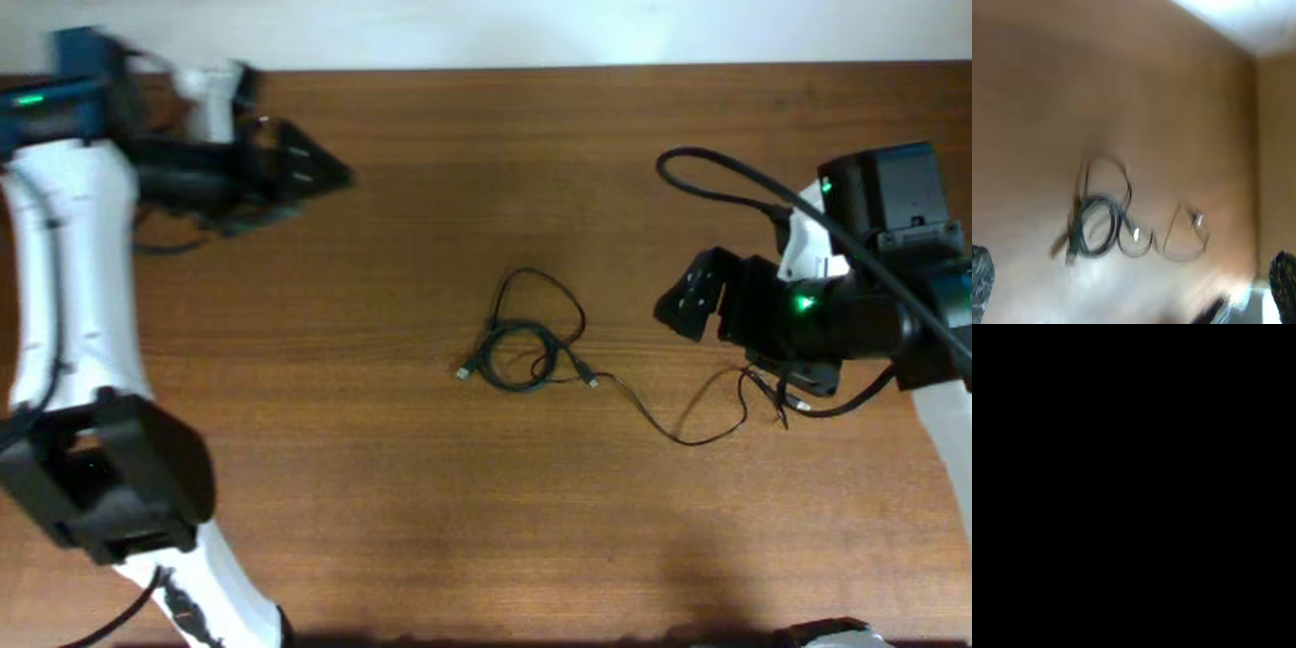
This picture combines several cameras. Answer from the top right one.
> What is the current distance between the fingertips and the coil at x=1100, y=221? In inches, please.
About 14.3 in straight-line.
